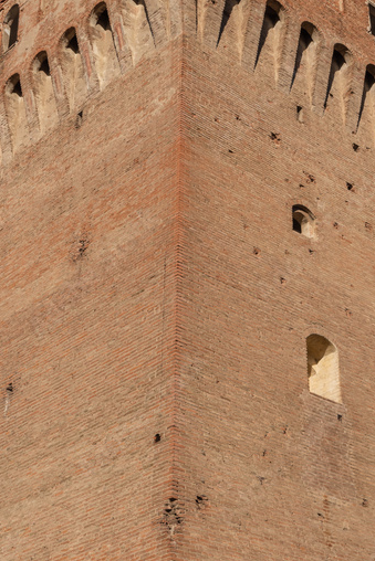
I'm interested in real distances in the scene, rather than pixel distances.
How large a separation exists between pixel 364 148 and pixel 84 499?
25.9 feet

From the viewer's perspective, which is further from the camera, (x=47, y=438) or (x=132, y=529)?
(x=47, y=438)

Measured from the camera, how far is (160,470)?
37.8ft

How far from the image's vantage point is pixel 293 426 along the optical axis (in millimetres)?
13142

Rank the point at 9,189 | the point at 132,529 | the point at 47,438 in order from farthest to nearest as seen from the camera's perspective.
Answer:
the point at 9,189
the point at 47,438
the point at 132,529

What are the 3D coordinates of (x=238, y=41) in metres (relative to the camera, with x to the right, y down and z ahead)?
(0.77, -3.63, 15.37)

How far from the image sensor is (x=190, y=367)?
40.0 ft

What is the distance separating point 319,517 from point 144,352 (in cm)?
305

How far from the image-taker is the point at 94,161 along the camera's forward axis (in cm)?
1535

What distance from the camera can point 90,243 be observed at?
48.0 feet

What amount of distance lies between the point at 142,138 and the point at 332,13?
194 inches

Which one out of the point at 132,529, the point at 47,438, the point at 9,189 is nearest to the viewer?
the point at 132,529

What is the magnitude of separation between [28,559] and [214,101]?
6745 mm

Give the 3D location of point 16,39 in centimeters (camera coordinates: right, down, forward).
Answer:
(-312, -440, 1851)

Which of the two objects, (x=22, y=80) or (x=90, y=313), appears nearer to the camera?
(x=90, y=313)

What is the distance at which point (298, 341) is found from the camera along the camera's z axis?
13896 millimetres

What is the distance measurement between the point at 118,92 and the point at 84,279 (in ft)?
10.0

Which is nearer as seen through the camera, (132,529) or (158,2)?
(132,529)

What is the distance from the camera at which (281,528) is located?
12271 mm

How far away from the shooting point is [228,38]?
50.0ft

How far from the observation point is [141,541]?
11348mm

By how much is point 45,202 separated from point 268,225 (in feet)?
12.6

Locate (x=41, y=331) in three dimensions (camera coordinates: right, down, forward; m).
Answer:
(-2.13, 0.75, 14.81)
